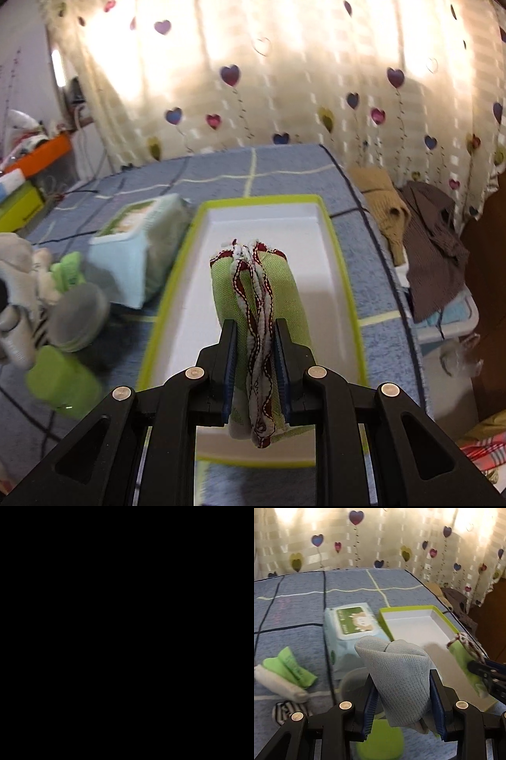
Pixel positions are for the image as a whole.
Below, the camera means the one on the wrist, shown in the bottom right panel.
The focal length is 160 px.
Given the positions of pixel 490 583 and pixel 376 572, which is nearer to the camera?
pixel 376 572

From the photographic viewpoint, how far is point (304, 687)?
0.23m

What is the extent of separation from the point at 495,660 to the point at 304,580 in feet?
3.92

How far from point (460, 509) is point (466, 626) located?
0.66 m

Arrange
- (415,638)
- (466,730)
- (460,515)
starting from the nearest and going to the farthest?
(466,730) → (415,638) → (460,515)

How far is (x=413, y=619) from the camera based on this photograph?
402 millimetres

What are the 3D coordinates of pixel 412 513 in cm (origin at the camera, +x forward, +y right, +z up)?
(54.5, 11.9, 50.8)

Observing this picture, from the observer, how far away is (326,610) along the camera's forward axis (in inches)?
12.18

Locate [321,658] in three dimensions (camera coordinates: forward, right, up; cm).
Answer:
(28.4, -10.7, -4.4)

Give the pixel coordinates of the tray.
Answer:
(387, 618)

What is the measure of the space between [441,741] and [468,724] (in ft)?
0.61

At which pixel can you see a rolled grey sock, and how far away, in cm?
(400, 674), 9.2 cm

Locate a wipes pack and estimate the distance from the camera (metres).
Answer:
(355,621), 0.264 metres

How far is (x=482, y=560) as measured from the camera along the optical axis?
741mm

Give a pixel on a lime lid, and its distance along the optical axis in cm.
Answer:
[380,741], 14.6 cm

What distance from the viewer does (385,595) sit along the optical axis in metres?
0.47

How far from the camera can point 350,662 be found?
230 millimetres

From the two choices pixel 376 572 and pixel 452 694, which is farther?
pixel 376 572

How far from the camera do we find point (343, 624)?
258 millimetres

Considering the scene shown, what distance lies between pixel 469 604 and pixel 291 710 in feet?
3.62

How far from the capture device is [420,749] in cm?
18.5
